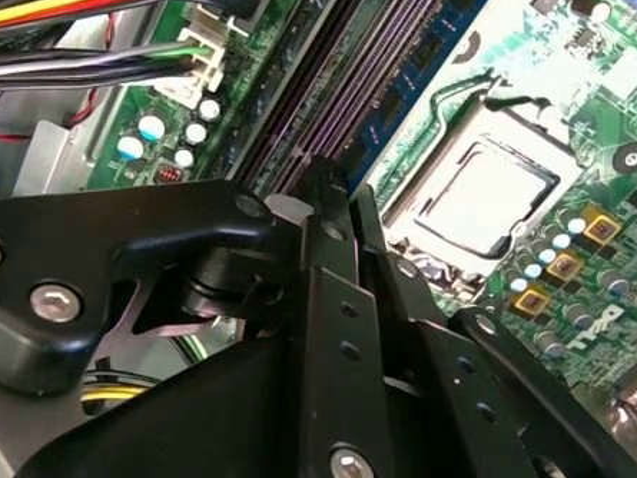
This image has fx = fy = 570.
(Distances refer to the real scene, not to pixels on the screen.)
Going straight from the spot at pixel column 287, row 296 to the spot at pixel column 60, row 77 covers 2.6 inches.
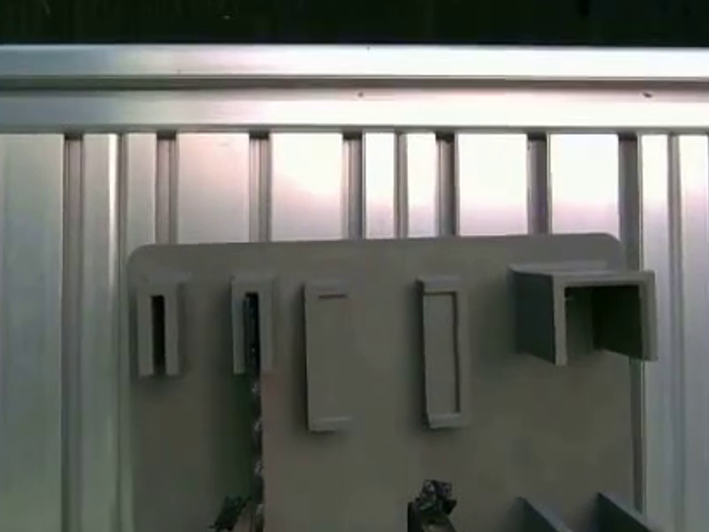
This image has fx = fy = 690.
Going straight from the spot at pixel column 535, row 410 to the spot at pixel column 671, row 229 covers 3.9 inches.
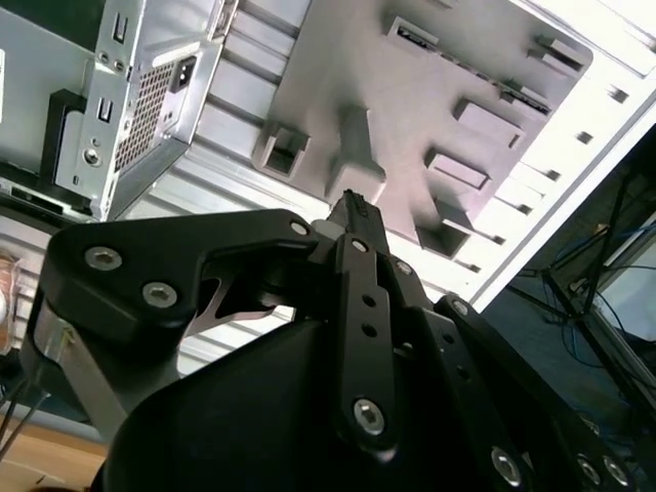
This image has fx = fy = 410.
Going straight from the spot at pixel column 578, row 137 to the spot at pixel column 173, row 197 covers 14.9 inches.
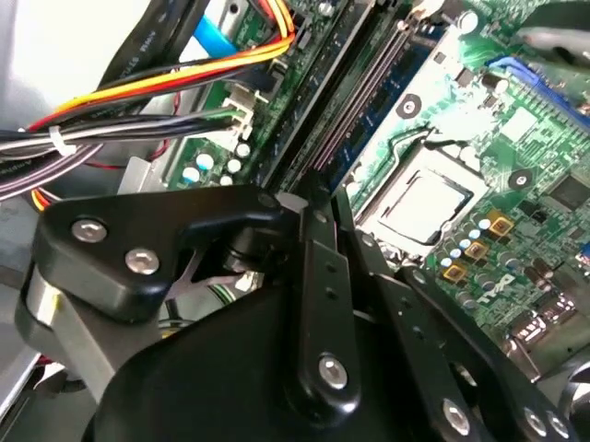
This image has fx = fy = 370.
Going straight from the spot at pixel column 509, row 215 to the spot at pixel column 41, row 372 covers 9.5 inches.
